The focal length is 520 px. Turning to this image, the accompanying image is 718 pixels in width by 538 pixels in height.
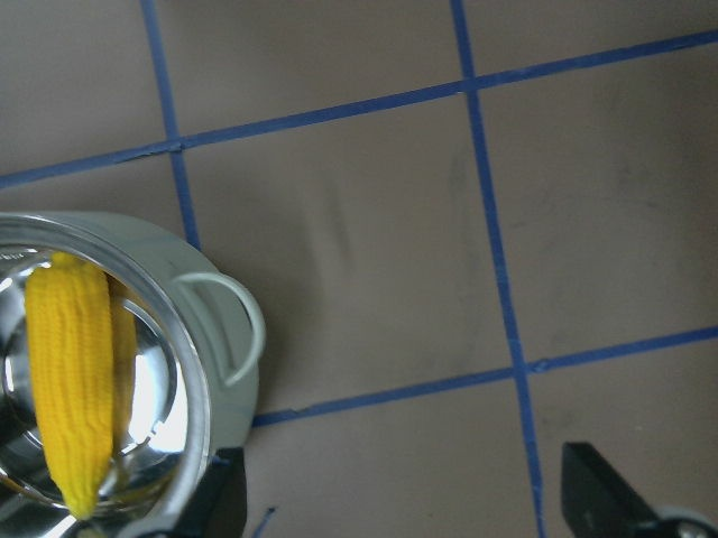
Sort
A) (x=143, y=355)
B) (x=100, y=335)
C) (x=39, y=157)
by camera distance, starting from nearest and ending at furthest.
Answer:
(x=100, y=335) < (x=143, y=355) < (x=39, y=157)

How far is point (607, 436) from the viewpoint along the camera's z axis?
1.437ft

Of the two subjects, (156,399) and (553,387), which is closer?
(156,399)

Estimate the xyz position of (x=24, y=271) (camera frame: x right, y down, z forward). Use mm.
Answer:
(-249, 1, 385)

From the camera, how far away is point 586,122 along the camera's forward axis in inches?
16.35

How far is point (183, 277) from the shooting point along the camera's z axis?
0.305 m

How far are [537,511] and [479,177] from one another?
0.943 feet

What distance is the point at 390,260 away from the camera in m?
0.425

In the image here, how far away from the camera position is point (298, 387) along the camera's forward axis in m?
0.434

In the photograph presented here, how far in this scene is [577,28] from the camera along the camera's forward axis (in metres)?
0.410

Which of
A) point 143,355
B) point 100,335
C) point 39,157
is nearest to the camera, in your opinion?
point 100,335

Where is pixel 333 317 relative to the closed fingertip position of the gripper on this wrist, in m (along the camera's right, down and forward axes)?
(-0.034, -0.019, 0.268)

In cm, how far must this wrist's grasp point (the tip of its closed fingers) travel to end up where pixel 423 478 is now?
30.7

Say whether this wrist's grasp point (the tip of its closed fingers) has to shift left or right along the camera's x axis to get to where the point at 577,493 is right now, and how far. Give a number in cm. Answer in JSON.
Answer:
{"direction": "right", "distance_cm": 4.4}

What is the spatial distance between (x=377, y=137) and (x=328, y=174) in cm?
4.9

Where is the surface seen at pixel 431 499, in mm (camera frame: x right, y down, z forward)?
(60, 194, 442)

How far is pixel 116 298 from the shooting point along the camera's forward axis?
370 mm

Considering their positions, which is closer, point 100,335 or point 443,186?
point 100,335

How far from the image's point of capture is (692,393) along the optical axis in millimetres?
435

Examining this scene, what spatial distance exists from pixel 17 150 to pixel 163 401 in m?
0.234

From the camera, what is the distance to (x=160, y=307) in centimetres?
29.8

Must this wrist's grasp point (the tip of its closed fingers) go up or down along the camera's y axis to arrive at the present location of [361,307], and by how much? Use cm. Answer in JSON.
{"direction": "up", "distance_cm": 2.7}

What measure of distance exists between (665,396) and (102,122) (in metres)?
0.514

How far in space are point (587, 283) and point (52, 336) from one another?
1.310ft

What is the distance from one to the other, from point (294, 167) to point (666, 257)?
312 mm

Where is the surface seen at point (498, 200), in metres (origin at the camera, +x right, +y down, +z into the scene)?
(0.112, -0.057, 0.421)

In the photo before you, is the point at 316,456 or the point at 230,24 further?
the point at 316,456
